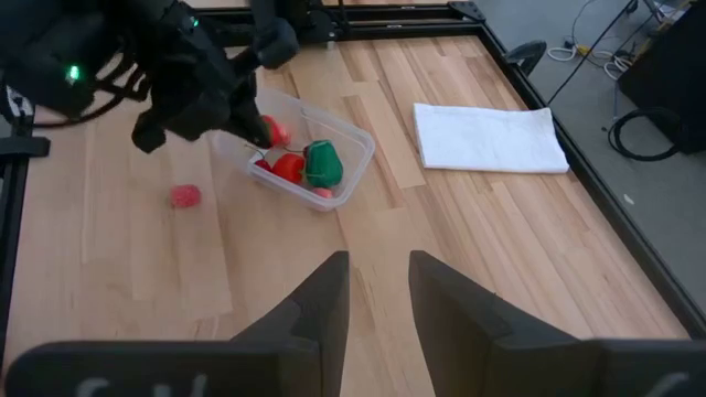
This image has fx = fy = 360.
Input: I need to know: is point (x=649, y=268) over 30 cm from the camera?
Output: yes
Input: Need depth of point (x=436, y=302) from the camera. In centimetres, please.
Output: approximately 8.2 cm
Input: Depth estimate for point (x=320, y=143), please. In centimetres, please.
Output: approximately 43.1 cm
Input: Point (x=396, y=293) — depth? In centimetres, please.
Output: approximately 40.6 cm
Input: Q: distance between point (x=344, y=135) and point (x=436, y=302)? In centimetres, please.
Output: approximately 39.4 cm
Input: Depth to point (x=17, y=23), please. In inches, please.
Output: approximately 8.2 in
